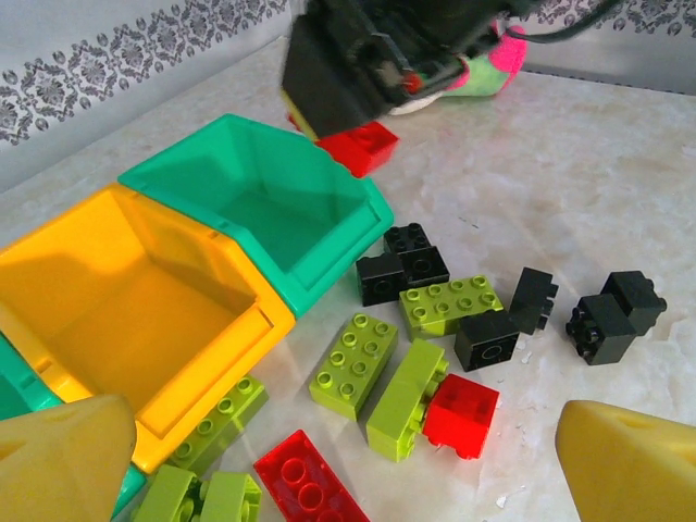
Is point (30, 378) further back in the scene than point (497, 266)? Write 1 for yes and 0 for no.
0
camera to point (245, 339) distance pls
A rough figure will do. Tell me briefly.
Looking through the camera, point (245, 339) is about 26 centimetres away.
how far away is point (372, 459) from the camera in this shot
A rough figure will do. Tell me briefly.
The picture puts point (372, 459) at a depth of 25 centimetres.
